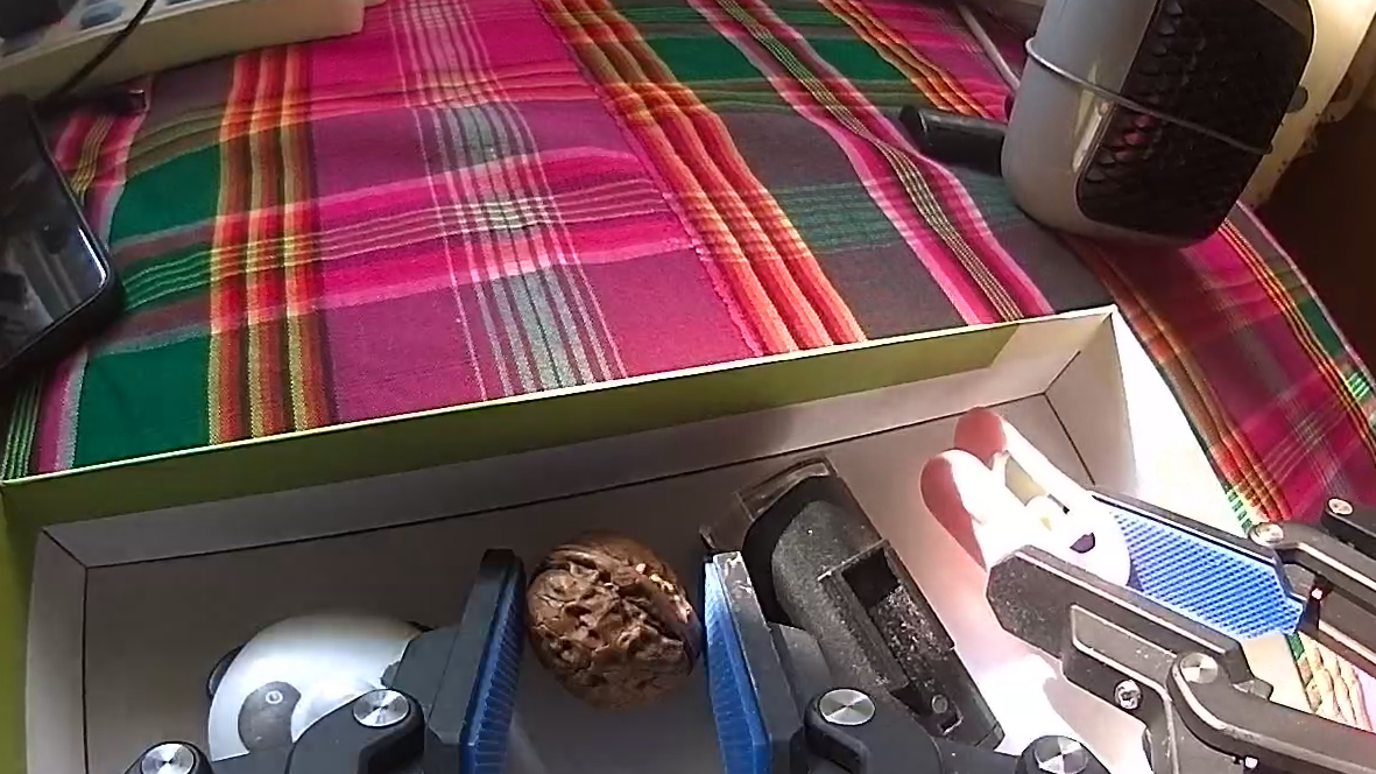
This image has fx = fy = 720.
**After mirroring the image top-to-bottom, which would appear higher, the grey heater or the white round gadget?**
the white round gadget

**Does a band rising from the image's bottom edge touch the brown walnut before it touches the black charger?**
yes

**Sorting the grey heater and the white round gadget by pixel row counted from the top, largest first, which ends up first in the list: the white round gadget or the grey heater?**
the white round gadget

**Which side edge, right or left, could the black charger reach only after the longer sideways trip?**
right

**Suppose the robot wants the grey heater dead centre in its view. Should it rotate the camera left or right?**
right

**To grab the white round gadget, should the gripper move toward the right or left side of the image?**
left

